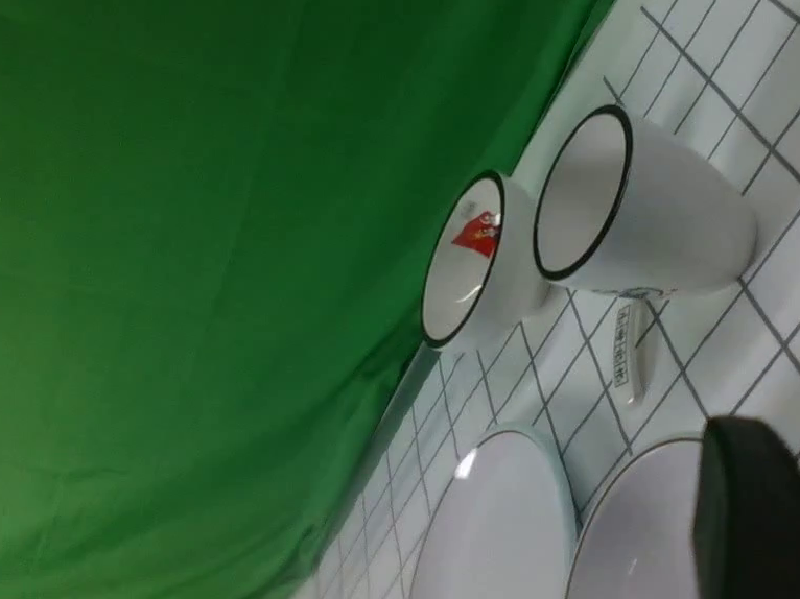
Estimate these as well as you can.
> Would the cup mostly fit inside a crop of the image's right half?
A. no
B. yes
B. yes
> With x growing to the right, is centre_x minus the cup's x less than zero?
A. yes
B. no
A. yes
